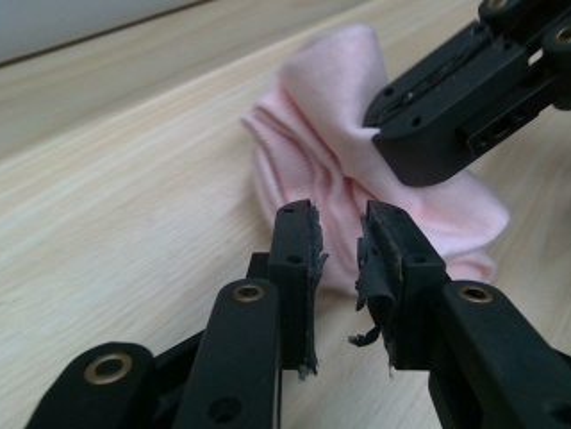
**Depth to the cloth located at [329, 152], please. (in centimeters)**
The cloth located at [329, 152] sits about 11.6 centimeters away.

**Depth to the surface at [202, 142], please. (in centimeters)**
The surface at [202, 142] sits about 15.2 centimeters away.

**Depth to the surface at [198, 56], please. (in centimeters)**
The surface at [198, 56] sits about 17.9 centimeters away.

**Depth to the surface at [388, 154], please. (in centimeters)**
The surface at [388, 154] sits about 10.2 centimeters away.

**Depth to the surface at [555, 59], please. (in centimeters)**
The surface at [555, 59] sits about 8.1 centimeters away.

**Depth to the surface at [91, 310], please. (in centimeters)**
The surface at [91, 310] sits about 11.2 centimeters away.

